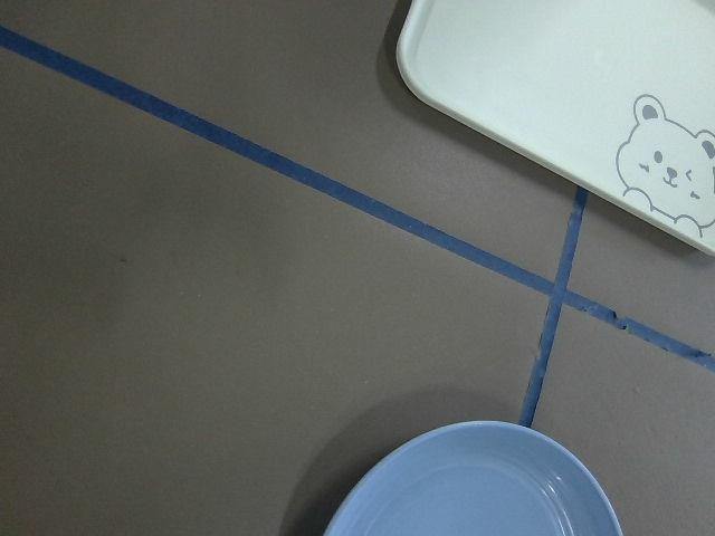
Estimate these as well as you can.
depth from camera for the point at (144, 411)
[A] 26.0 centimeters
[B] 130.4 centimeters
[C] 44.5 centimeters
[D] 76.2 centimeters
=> [A]
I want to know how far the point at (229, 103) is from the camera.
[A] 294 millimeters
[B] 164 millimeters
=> [A]
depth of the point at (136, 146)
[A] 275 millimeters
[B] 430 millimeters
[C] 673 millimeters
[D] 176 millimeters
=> [A]
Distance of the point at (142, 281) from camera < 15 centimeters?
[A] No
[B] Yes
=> [A]
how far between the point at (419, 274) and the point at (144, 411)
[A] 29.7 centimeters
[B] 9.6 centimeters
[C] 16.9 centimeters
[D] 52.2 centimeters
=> [C]
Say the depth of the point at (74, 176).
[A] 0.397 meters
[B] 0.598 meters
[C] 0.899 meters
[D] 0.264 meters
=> [D]
